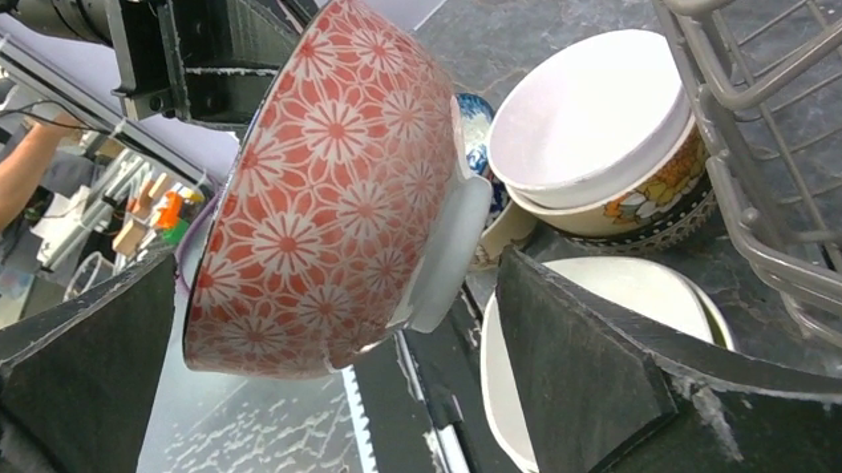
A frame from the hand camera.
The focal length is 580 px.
From the fingertips, how far forward (along the gripper axis) is the white bowl at column 591, row 117?
A) 14.2 centimetres
B) 24.0 centimetres
A)
Question for the scene: gripper goes 10 centimetres ahead in its facing direction — is the dish rack at column 788, row 27 still beyond it?
A) Yes
B) No
A)
what sideways move puts the gripper in line with the white bowl at column 591, row 117?
A) right by 13.3 centimetres
B) left by 13.3 centimetres
A)
Looking at the image, how far left or right of the fingertips is the dish rack at column 788, row 27?
A) right by 29.0 centimetres
B) left by 29.0 centimetres
A)
fingertips to the patterned bowl at column 345, row 169 under 5 centimetres?
A) Yes
B) No
A)
